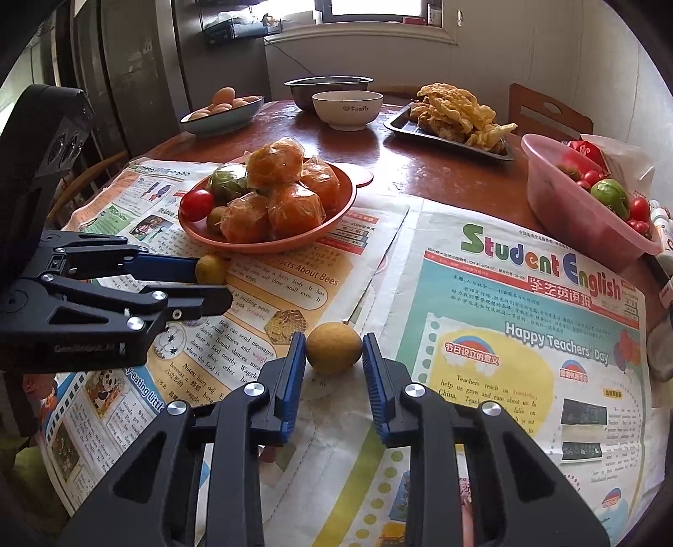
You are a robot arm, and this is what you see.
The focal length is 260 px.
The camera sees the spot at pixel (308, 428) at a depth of 10.6 centimetres.
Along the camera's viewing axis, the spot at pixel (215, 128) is 39.0 centimetres out.
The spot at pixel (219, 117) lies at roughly 36.7 centimetres from the camera.
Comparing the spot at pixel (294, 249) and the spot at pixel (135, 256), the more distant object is the spot at pixel (294, 249).
